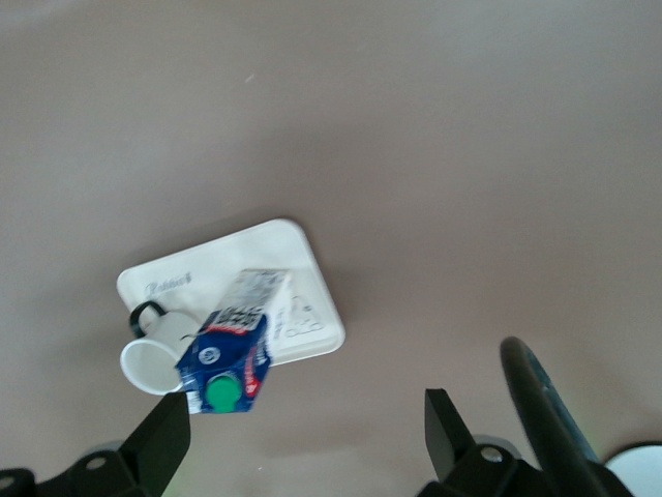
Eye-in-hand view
sideways move needed to align with the carton located at column 236, row 347 (metres)? left by 0.09
Depth estimate for the carton located at column 236, row 347, please. (Unit: metres) 0.42
